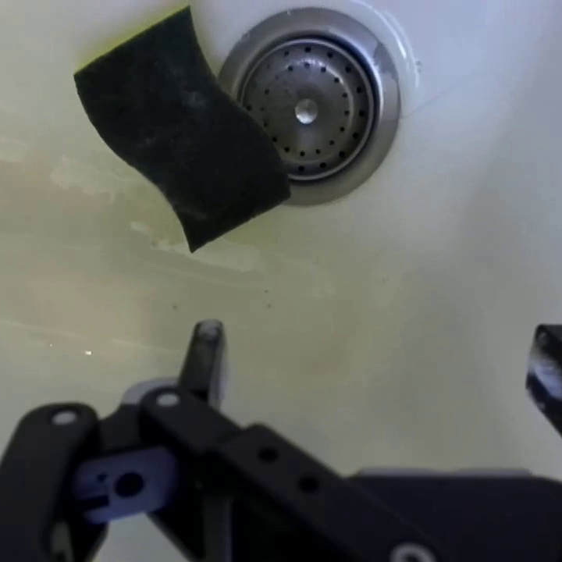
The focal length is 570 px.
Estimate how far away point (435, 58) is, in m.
0.330
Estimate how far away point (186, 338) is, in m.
0.385
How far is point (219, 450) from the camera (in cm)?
9.1
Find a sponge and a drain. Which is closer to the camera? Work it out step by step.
Sponge: pixel (166, 118), depth ≈ 30.4 cm
Drain: pixel (298, 76), depth ≈ 34.3 cm
Depths: 30.4 < 34.3
Answer: sponge
